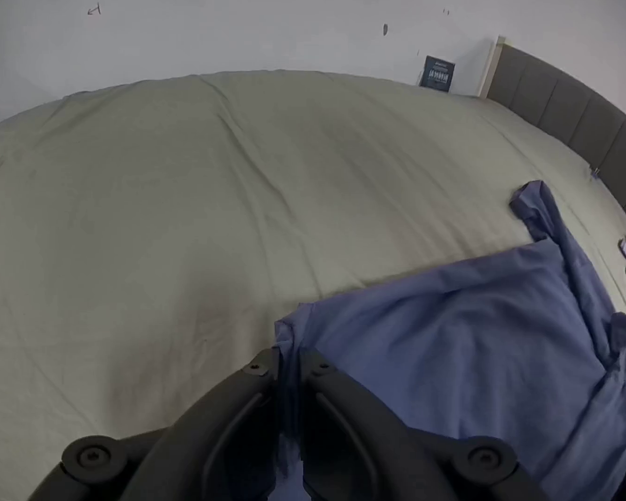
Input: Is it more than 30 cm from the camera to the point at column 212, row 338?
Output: nope
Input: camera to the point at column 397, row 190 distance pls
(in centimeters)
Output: approx. 29.2 cm
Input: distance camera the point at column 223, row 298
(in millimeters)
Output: approx. 174 mm
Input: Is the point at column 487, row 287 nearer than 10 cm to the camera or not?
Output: nope
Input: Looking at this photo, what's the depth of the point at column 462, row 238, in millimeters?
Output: approx. 256 mm
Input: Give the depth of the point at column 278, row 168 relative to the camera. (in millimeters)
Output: approx. 285 mm
